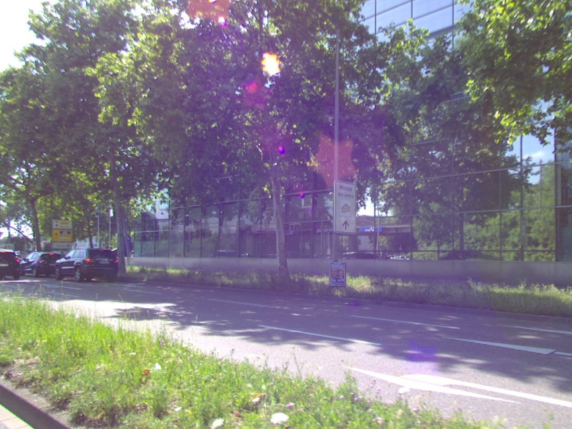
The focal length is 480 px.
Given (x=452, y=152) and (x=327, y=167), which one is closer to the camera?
(x=327, y=167)

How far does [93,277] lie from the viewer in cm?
2519

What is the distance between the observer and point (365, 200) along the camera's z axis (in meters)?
20.8

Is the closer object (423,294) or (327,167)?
(423,294)

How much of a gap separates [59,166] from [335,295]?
893 inches

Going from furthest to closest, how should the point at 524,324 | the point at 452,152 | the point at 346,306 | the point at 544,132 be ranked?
the point at 452,152 > the point at 544,132 > the point at 346,306 > the point at 524,324

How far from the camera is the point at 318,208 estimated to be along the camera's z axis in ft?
125

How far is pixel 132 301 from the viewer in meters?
15.6

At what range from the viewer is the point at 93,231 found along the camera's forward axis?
240 ft

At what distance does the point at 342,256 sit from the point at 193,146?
1250cm

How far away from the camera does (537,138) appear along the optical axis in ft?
52.3

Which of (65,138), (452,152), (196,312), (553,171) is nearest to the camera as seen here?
(196,312)

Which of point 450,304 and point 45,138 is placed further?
point 45,138

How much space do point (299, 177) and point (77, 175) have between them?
2192 cm

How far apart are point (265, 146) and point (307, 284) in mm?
6351

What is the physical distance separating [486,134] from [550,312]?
485 centimetres

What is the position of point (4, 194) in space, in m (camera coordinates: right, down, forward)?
(-24.93, -1.71, 44.43)

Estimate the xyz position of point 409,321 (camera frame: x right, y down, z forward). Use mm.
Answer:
(2952, 2469, 10983)

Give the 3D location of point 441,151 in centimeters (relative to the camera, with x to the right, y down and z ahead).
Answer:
(1049, -415, 3155)

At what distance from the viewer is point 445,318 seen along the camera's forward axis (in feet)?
37.8

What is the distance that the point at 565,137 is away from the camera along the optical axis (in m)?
13.5

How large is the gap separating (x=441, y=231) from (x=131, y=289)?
43912 mm

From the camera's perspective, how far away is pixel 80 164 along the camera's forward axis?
104 feet
